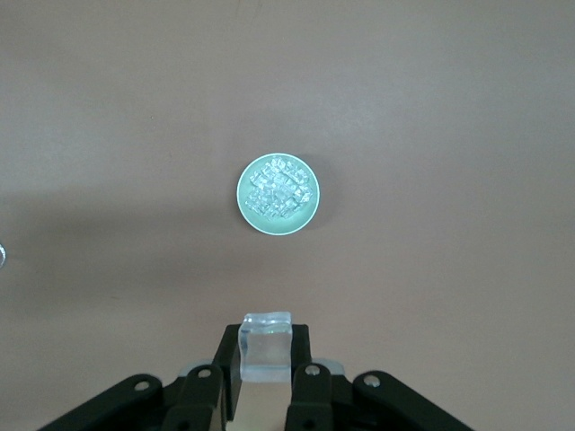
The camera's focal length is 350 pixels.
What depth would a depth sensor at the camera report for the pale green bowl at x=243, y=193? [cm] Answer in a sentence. Its depth is about 57.6 centimeters.
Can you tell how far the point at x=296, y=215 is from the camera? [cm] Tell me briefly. Close to 59.2 centimeters.
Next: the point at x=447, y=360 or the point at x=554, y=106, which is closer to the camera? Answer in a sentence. The point at x=554, y=106 is closer to the camera.
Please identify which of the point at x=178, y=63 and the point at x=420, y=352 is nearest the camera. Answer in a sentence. The point at x=178, y=63 sits closer.
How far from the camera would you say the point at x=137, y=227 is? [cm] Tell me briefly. 63.2 centimeters from the camera.
